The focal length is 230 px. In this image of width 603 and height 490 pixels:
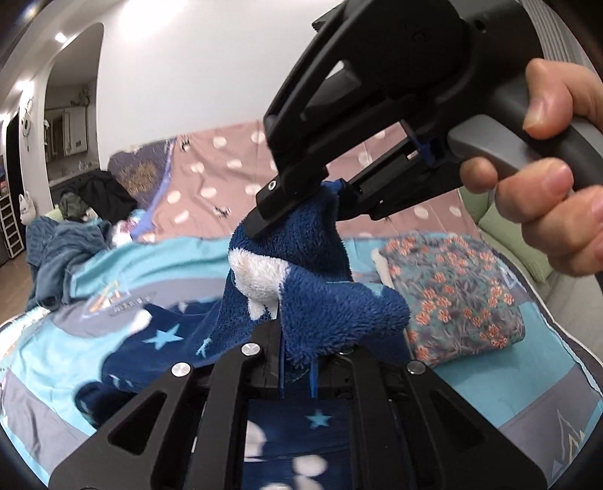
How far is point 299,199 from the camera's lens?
88mm

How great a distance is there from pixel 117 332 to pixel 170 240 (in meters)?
0.366

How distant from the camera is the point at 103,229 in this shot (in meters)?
0.671

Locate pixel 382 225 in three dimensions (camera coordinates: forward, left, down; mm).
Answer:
(745, -280, -71)

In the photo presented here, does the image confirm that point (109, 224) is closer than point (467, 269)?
No

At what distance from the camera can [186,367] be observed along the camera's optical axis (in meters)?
0.065

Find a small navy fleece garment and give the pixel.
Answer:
[302, 271]

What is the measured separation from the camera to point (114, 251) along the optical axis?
57.9 cm

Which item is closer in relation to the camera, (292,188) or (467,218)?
(292,188)

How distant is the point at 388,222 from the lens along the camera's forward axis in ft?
2.480

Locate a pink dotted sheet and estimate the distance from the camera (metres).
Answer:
(211,177), 0.928 metres

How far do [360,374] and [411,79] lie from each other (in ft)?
0.297

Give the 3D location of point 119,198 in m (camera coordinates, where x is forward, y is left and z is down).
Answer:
(0.810, 0.822, -0.217)

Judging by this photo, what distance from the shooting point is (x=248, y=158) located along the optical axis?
94.1 centimetres

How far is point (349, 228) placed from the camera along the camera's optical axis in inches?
28.56

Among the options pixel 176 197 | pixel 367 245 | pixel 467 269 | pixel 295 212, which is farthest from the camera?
pixel 176 197

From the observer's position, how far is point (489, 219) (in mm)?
858

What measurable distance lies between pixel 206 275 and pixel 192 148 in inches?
29.89

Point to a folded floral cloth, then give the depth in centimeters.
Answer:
[460,294], 25.0 centimeters

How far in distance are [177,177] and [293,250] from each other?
1.059m
